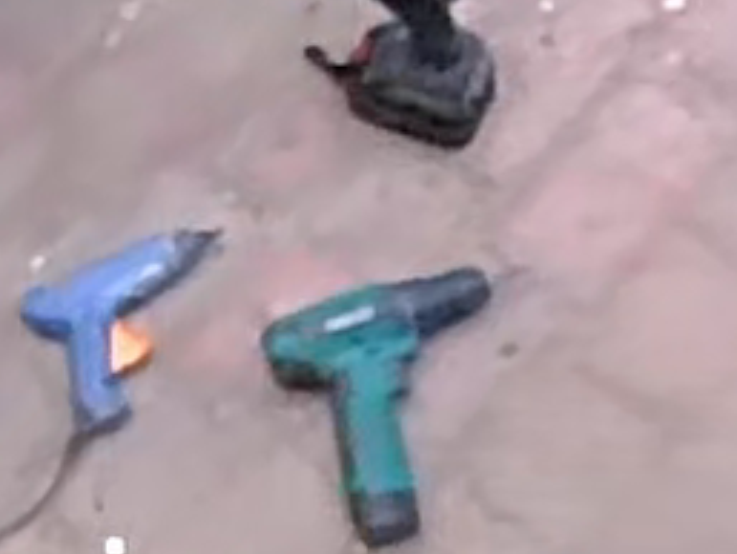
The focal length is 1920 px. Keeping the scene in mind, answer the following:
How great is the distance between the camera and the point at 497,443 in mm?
1497

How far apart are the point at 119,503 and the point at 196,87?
38.8cm

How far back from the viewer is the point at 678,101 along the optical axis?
5.289 ft

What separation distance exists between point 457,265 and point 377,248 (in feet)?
0.239

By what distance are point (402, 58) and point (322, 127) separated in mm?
97

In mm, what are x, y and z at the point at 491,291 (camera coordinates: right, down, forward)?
(98, 11, 1528)

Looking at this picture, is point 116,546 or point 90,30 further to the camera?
point 90,30

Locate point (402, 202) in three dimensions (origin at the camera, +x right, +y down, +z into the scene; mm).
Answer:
(28, -61, 1581)

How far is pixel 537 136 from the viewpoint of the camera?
160.9 cm

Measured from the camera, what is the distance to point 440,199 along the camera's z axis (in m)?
1.582

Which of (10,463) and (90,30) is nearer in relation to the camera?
(10,463)

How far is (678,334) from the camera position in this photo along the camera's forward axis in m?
1.530

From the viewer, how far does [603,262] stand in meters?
1.545

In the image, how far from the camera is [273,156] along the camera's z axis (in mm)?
1605

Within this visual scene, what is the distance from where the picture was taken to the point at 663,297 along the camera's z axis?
5.039ft

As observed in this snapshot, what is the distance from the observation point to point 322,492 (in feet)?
4.901

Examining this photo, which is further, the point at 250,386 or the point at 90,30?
the point at 90,30

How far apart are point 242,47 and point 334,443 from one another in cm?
38.7

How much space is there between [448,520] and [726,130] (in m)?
0.411

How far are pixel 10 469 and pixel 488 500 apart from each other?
383 mm

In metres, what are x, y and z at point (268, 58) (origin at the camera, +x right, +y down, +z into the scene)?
(-0.088, -0.191, 1.685)
